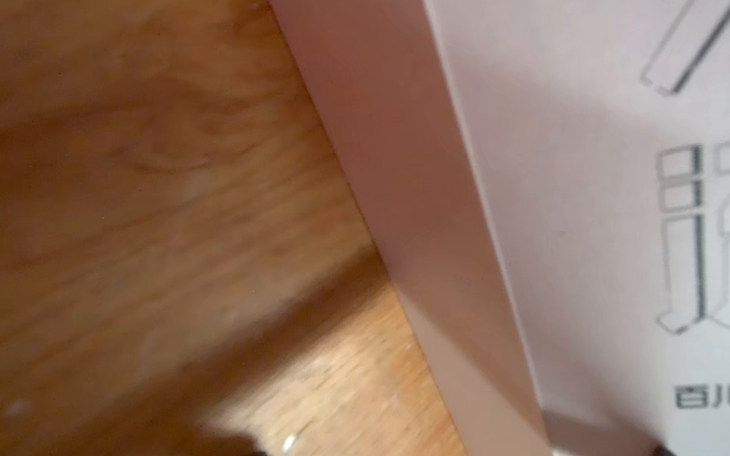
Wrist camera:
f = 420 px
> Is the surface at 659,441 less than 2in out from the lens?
No
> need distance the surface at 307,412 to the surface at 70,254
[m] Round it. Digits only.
0.05
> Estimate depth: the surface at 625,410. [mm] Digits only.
71
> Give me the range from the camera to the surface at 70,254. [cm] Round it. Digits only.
8
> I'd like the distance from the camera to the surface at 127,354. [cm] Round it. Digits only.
8
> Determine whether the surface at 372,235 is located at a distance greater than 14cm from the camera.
No
